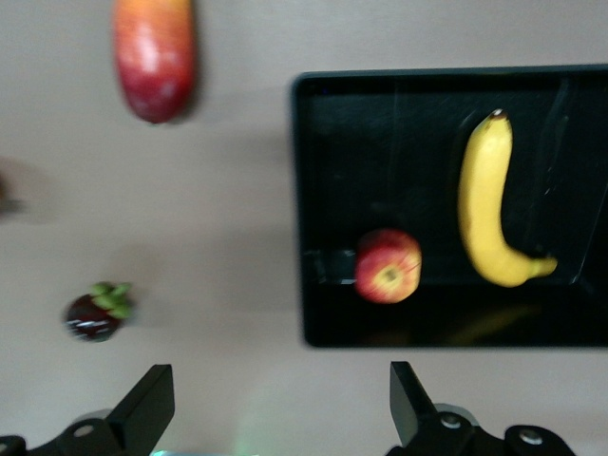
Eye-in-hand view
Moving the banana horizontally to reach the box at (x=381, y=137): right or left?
left

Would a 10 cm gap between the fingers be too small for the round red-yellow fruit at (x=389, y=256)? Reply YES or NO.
NO

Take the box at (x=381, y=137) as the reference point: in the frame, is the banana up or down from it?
down

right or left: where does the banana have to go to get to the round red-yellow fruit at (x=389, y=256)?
left

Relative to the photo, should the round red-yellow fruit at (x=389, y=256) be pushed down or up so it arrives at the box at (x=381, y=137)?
up

